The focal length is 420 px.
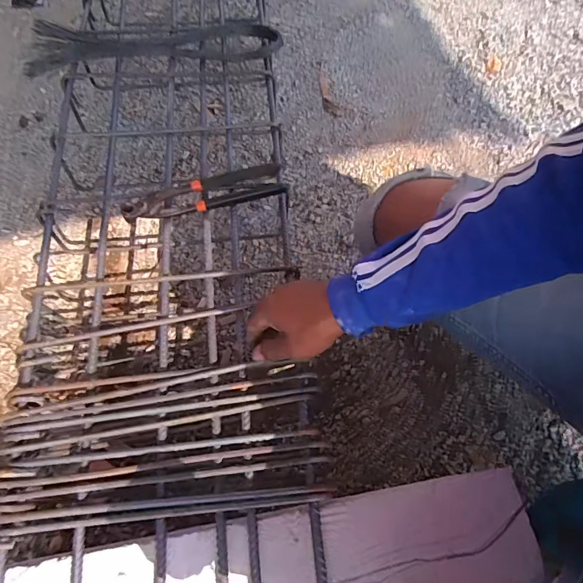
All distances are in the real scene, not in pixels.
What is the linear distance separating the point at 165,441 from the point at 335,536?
19.7cm

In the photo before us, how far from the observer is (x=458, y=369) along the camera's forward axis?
68.9 centimetres

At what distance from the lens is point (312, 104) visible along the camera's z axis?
0.924 meters

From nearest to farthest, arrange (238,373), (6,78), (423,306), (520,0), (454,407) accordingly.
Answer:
(423,306), (238,373), (454,407), (6,78), (520,0)

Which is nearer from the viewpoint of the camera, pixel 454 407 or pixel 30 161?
pixel 454 407

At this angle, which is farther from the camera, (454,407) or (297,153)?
(297,153)

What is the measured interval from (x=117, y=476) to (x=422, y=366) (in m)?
0.477

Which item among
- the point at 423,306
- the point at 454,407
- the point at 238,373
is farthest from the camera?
the point at 454,407

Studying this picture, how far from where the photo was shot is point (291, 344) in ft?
1.350

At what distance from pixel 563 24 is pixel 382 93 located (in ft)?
1.834

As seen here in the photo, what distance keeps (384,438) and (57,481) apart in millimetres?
439

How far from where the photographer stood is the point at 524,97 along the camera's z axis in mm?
948

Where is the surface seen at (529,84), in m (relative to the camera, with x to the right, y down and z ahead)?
(0.540, -0.471, 0.963)

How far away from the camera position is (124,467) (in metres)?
0.436

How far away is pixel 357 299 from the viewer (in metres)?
0.382

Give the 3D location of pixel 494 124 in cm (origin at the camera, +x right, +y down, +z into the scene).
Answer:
(43.5, -35.6, 90.7)

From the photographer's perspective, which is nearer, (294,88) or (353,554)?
(353,554)

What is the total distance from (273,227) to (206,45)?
335mm

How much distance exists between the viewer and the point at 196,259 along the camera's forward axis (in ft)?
2.573

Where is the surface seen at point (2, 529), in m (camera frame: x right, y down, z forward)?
(-0.281, 0.231, 0.412)

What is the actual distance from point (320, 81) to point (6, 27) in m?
0.772

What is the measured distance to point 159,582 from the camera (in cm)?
39.9

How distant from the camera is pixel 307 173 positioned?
855mm
